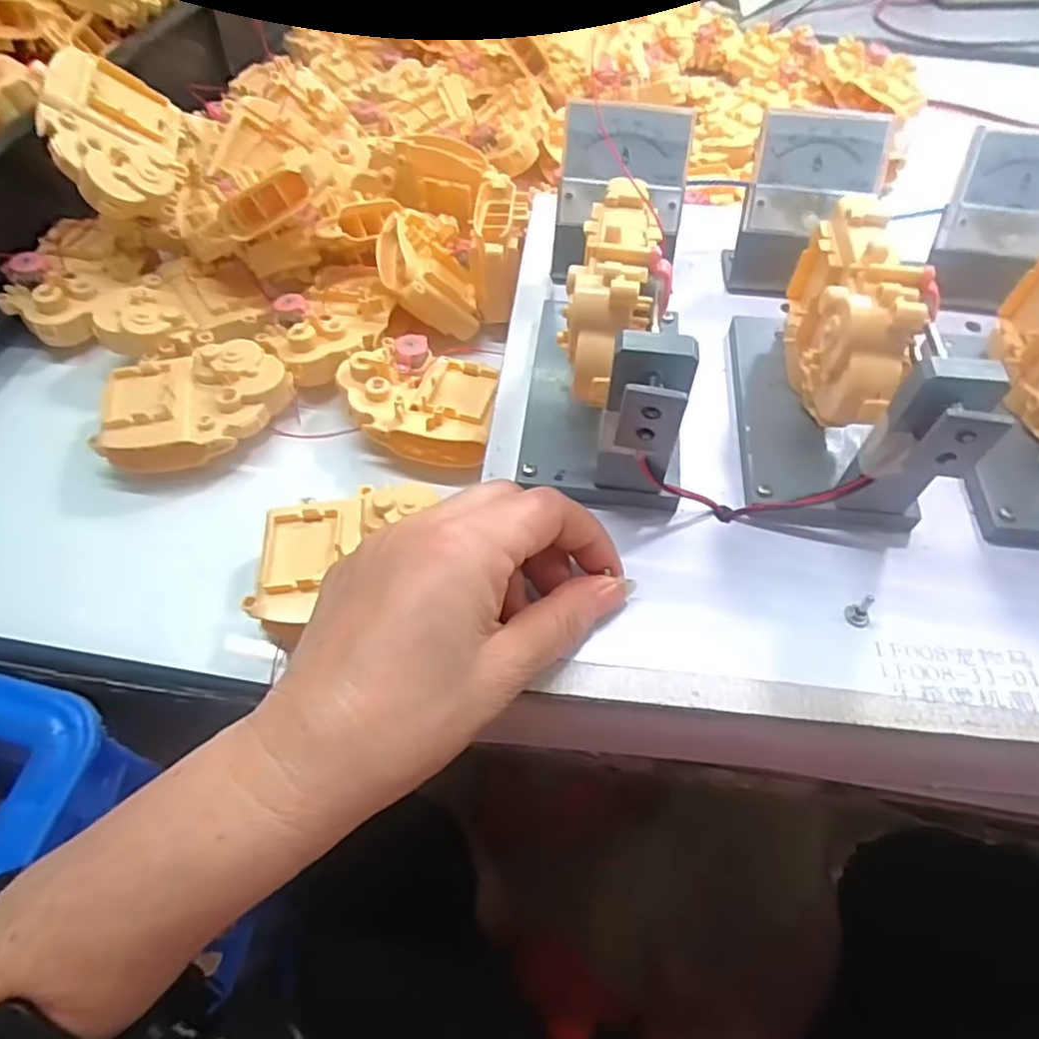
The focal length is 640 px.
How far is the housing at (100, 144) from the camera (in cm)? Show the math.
Endpoints: (107, 59), (108, 217)
Physical span ≈ 9.3 cm
Span in pixels = sqrt((108 - 107)^2 + (217 - 59)^2) = 158 px
Distance from the camera = focal length * physical span / span in pixels = 640 * 9.3 / 158 = 37.7 cm
